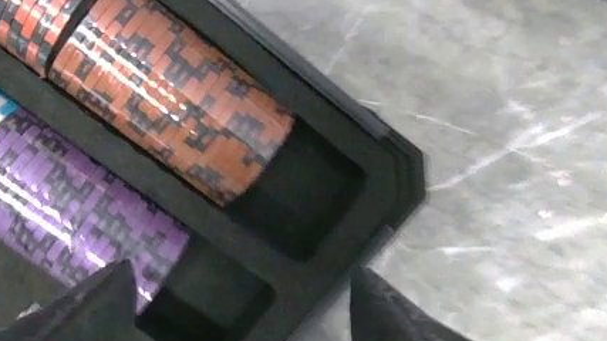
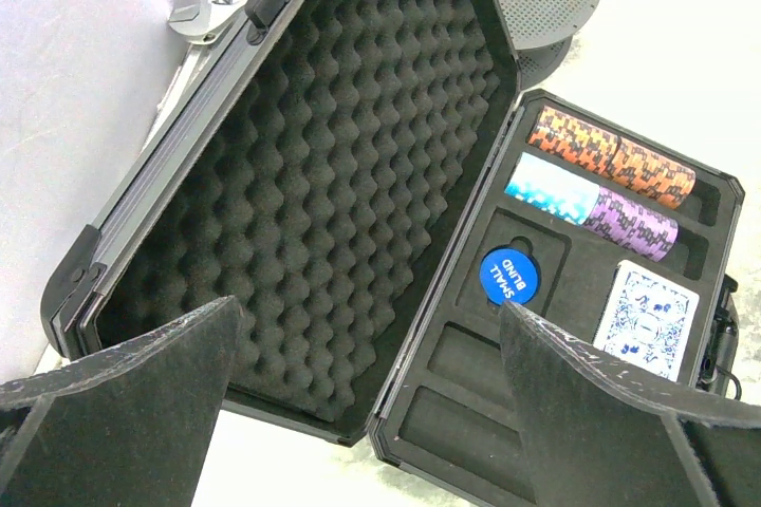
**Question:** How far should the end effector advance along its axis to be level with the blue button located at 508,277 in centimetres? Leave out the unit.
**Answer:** 14.3

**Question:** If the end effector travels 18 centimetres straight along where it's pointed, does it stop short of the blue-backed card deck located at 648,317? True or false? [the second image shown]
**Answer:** false

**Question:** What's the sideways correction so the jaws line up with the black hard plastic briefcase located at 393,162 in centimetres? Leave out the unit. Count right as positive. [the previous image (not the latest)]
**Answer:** +4.9

